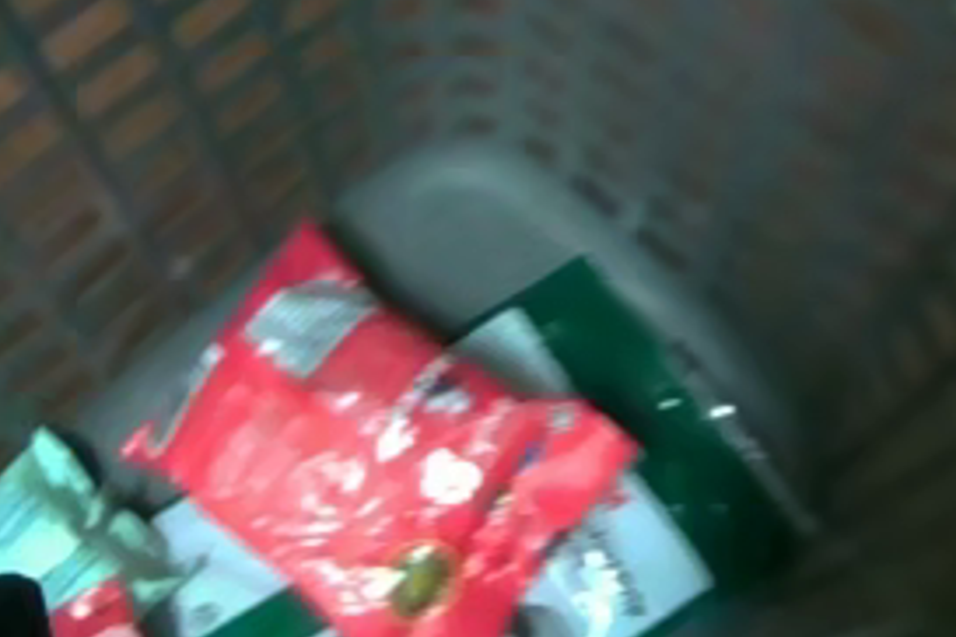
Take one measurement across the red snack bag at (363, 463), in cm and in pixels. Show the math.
True size ≈ 13.9 cm
Edge pixels: (205, 355), (529, 576)
Apparent size = √((529 − 205)² + (576 − 355)²) = 392 px
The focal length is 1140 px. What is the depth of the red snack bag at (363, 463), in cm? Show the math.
Depth = focal length × true size / apparent size = 1140 × 13.9 / 392 = 40.4 cm
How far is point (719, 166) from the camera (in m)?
0.38
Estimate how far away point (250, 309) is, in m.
0.42
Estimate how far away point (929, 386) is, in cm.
34.9
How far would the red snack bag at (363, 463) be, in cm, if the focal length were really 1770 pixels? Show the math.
Depth = focal length × true size / apparent size = 1770 × 13.9 / 392 = 62.8 cm
